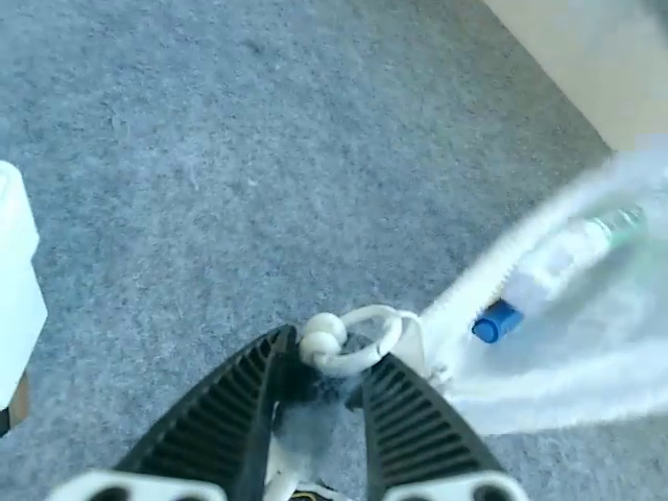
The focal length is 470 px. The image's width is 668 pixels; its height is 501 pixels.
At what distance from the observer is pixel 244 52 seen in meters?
0.369

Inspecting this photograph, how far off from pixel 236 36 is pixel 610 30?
36.4cm

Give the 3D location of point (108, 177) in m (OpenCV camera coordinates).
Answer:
(-0.131, -0.040, 0.259)

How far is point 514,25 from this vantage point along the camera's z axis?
56.6 centimetres

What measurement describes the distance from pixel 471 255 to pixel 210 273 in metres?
0.178

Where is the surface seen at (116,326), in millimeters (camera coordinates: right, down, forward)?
(-105, 34, 216)

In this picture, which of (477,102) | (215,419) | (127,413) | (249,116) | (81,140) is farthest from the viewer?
(477,102)

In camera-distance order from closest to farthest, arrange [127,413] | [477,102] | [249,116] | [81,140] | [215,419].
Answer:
1. [215,419]
2. [127,413]
3. [81,140]
4. [249,116]
5. [477,102]

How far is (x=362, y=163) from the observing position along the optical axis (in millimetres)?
344

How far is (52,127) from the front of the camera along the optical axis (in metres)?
0.264

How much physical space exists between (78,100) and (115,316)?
0.146 meters

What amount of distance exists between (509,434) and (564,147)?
1.039ft

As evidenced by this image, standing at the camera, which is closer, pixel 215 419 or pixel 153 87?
pixel 215 419

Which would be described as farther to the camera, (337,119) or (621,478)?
(337,119)

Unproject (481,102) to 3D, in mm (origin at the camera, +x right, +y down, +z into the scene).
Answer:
(131, -145, 460)

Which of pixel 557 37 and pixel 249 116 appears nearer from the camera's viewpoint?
pixel 249 116

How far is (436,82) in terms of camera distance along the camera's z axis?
0.451 metres

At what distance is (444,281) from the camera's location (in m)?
0.305

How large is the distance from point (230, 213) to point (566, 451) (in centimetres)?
23.3

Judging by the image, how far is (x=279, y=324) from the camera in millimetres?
245

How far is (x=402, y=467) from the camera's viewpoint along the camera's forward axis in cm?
8.3

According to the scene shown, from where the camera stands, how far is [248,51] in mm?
372

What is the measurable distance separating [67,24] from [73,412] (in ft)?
0.865
